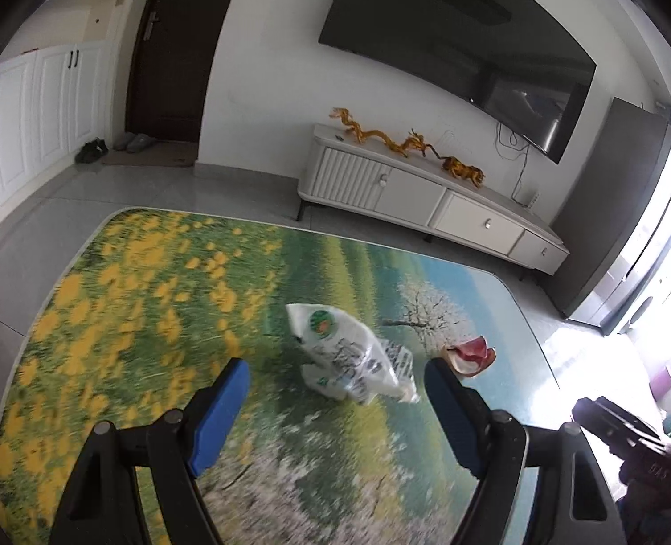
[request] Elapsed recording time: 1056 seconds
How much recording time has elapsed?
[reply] The elapsed recording time is 1056 seconds.
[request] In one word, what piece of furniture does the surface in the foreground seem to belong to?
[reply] Table
[request] Relative to the camera, is the spot at x=448, y=265 nearer than the spot at x=101, y=280? Answer yes or no.
[reply] no
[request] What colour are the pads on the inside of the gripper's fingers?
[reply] Blue on the left finger; the right one's pad isn't visible.
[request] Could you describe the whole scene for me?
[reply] A crumpled plastic bag and a small red and cream item lie on a surface printed with a colourful landscape of flowers and trees, with dark gripper parts in the foreground. Behind it, a low cabinet holds golden dragon-like ornaments beneath a large wall-mounted TV. There is also a dark door with shoes near it, white cupboards on the left and a tall grey appliance on the right.
